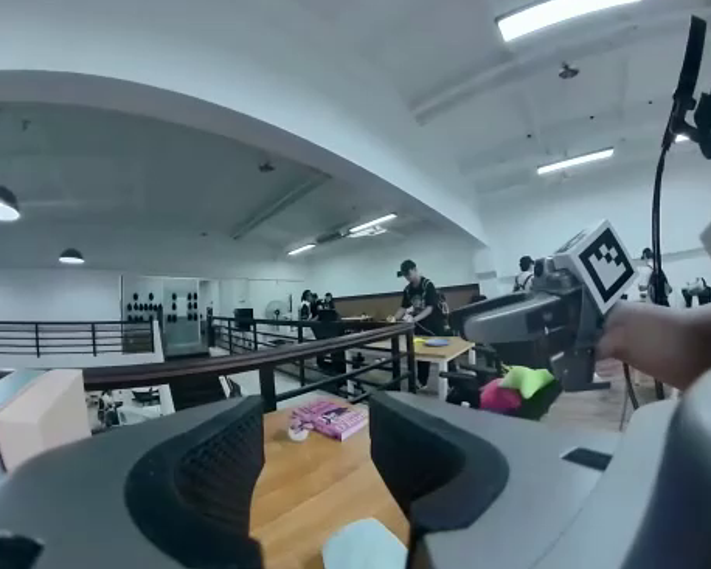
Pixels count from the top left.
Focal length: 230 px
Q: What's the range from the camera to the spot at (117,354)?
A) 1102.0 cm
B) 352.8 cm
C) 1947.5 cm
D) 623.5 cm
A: B
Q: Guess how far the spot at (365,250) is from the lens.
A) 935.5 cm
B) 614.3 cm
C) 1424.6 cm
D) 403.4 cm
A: B
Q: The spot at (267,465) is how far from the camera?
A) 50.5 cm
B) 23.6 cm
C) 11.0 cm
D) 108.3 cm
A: A
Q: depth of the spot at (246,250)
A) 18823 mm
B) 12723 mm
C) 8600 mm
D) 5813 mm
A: D
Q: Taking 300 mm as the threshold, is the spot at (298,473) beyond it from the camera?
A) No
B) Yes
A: B
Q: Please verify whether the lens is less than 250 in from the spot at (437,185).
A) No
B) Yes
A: B
